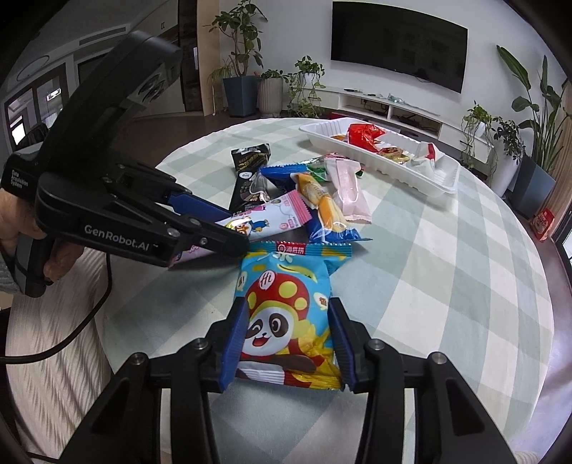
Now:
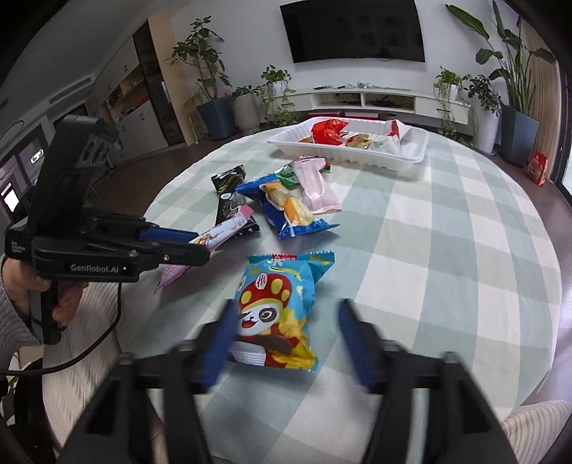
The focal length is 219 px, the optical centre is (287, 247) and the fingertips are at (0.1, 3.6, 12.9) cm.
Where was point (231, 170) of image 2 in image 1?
[255, 147]
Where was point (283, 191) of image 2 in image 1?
[318, 187]
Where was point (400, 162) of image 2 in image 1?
[433, 188]
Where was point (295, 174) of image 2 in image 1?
[327, 171]
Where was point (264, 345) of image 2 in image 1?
[281, 364]
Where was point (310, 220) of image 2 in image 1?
[343, 228]
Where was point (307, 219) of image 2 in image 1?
[340, 225]
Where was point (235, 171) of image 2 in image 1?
[259, 149]
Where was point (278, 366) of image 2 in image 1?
[300, 385]
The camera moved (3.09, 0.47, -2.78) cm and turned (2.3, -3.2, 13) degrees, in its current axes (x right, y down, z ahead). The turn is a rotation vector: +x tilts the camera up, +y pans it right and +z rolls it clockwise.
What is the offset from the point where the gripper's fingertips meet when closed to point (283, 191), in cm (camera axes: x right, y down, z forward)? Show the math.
Same point in image 1: (318, 187)
Lens distortion: small
With the camera's turn undone = (318, 187) rotated by (-2.3, 3.2, -13) degrees = (317, 189)
Parallax in x = 317 − 283 = 34 px
Pixels from centre = 317 − 287 = 30 px
Depth = (focal length × move right − pixels from centre × move ahead) / parallax = (219 × 3.09 − 30 × (-2.78)) / 34 = (676.71 − (-83.4)) / 34 = 760.11 / 34 = 22.4 cm
Right of the camera ≈ -0.4 cm
Down from the camera ≈ -5.9 cm
Offset = (right, down, depth) − fingertips = (-0.4, -5.9, 22.4) − (0.1, 3.6, 12.9) = (-0.5, -9.5, 9.5) cm
If I closed now, would that point be between the fingertips? no
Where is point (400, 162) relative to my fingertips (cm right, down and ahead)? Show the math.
Same point in image 1: (433, 188)
Lens distortion: too large to triangulate
Estimated depth ≈ 25.3 cm
Right of the camera ≈ 15.4 cm
Down from the camera ≈ -11.6 cm
Offset = (right, down, depth) − fingertips = (15.4, -11.6, 25.3) − (0.1, 3.6, 12.9) = (15.3, -15.2, 12.4) cm
If I closed now, would that point be between the fingertips? no
